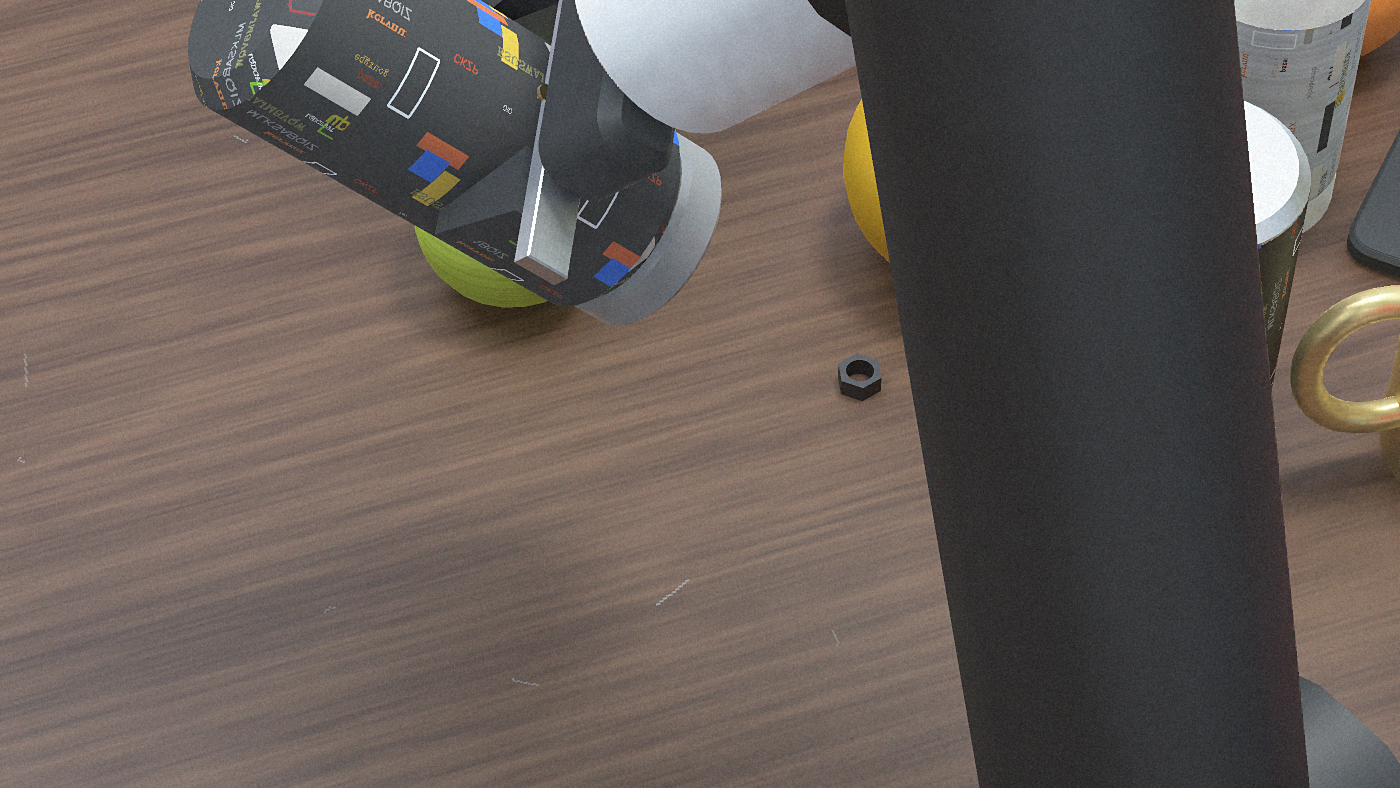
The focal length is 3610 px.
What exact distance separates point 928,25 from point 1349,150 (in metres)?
0.566

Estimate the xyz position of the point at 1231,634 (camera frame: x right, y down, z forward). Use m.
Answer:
(0.114, 0.052, 0.776)

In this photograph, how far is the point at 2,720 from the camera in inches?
41.98

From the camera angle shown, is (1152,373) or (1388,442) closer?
(1152,373)

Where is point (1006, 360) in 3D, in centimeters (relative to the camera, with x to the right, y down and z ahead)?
(6.2, -0.7, 72.8)

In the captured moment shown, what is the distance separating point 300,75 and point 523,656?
23.5cm

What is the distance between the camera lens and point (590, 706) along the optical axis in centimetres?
107.1

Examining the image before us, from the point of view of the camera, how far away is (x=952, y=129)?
0.697 metres

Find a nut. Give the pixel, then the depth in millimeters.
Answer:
(859,367), 1154 millimeters

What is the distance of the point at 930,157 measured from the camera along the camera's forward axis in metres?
0.706

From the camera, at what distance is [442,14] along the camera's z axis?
0.938 metres

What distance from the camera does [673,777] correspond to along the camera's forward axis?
41.51 inches

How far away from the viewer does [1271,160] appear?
104.9 centimetres

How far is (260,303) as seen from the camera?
1.174 meters

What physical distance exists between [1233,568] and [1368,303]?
0.323m

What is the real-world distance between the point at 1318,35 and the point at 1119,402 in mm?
422

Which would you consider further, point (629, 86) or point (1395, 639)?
point (1395, 639)

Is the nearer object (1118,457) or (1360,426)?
(1118,457)
